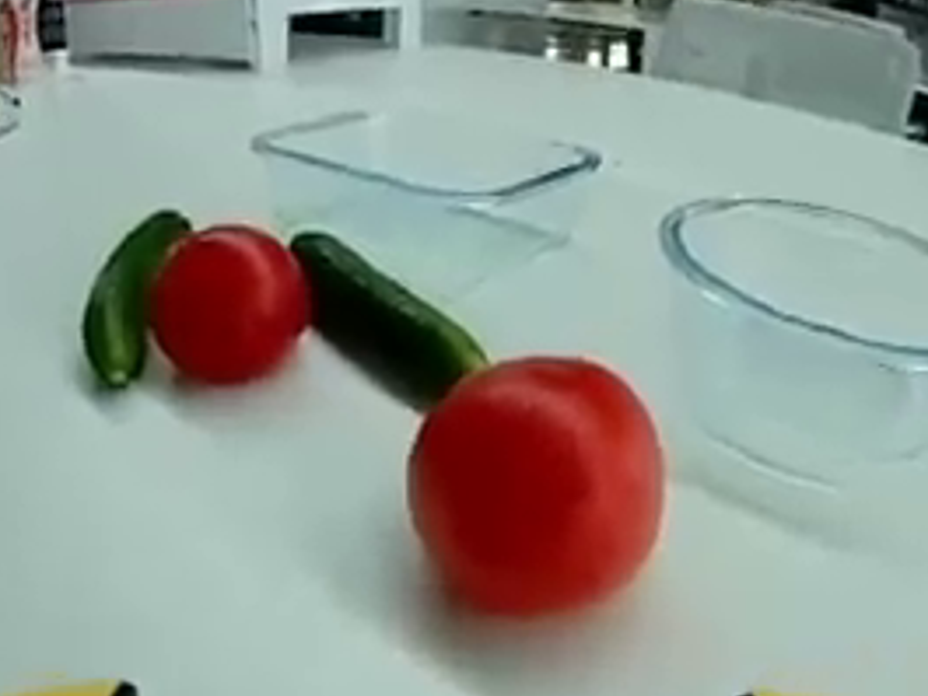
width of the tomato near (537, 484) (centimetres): 6.8
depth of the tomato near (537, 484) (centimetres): 17.9
